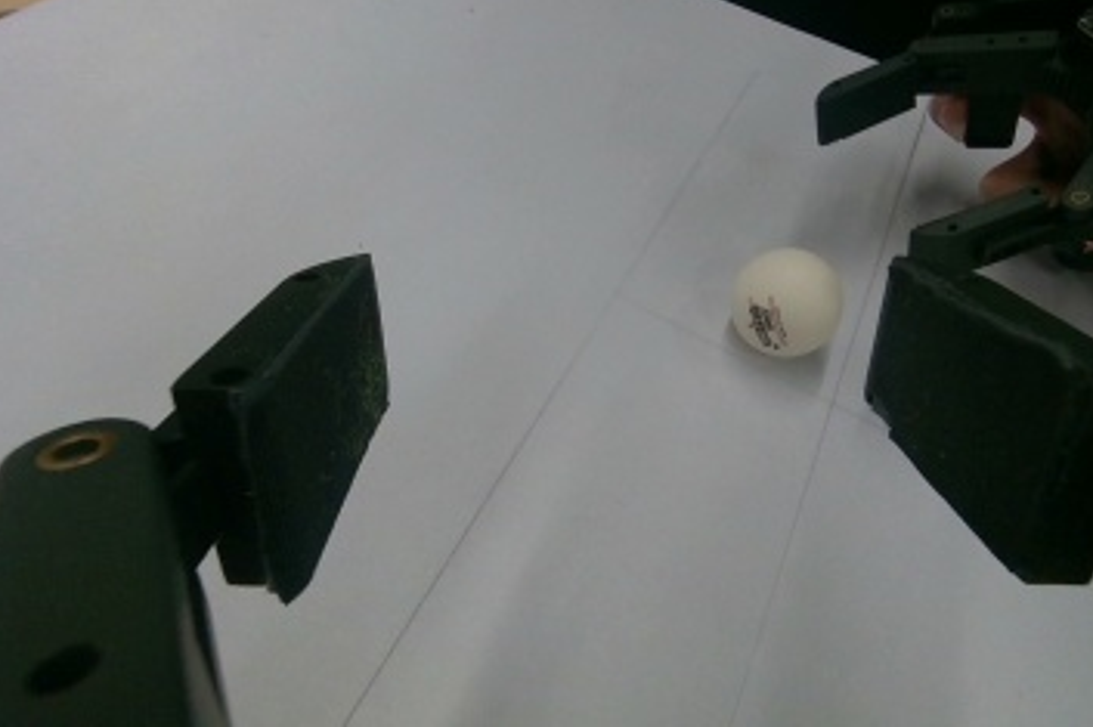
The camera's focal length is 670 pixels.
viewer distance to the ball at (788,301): 23.2 cm
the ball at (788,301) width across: 3.8 cm
